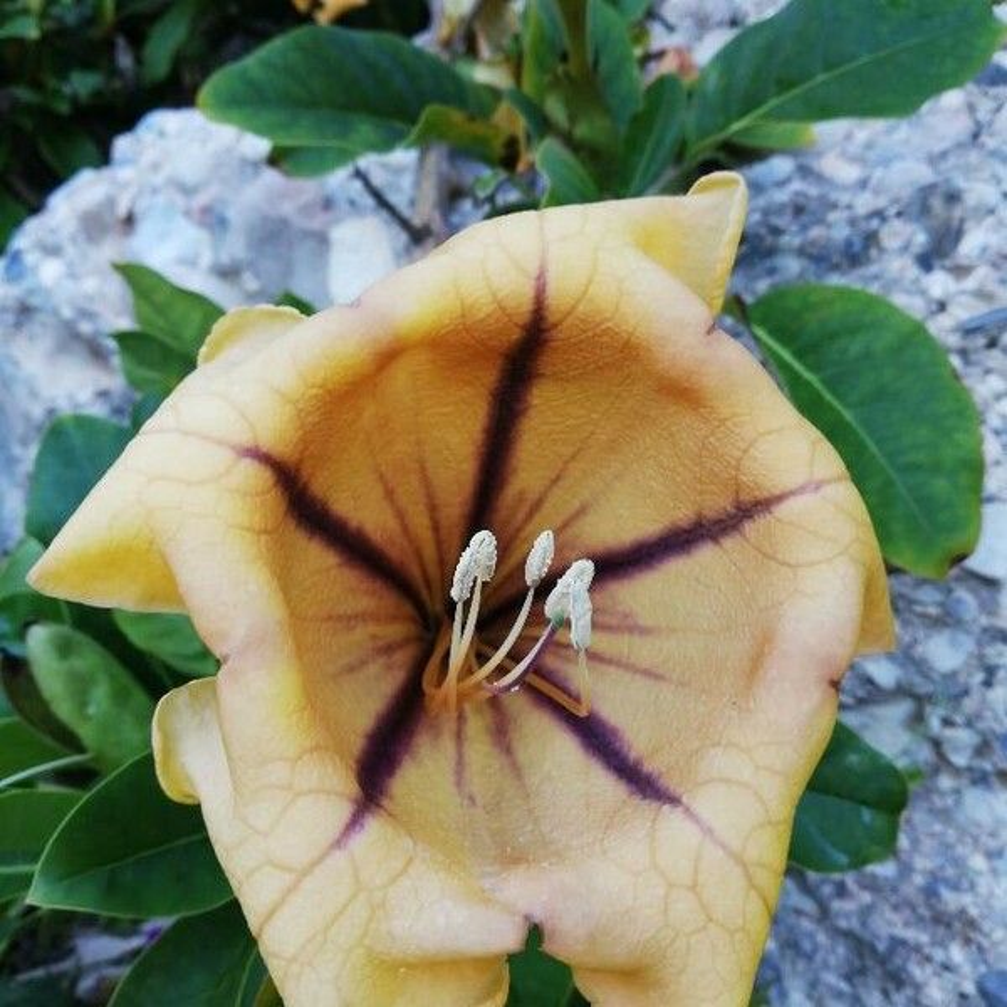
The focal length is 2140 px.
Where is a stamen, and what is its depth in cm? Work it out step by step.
Location: (460, 591)
Opposite edges: (448, 707), (484, 529)
Size in the image = sqrt((484 - 448)**2 + (707 - 529)**2) = 182 px
True size ~ 3.8 cm
Depth = focal length * true size / size in the image = 2140 * 3.8 / 182 = 44.7 cm
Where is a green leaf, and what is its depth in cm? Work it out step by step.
Location: (336, 91)
Opposite edges: (202, 91), (487, 88)
Size in the image = sqrt((487 - 202)**2 + (91 - 88)**2) = 285 px
True size ~ 8.2 cm
Depth = focal length * true size / size in the image = 2140 * 8.2 / 285 = 61.6 cm
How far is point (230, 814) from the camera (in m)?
0.417
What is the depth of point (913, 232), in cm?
58.2
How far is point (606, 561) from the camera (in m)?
0.470
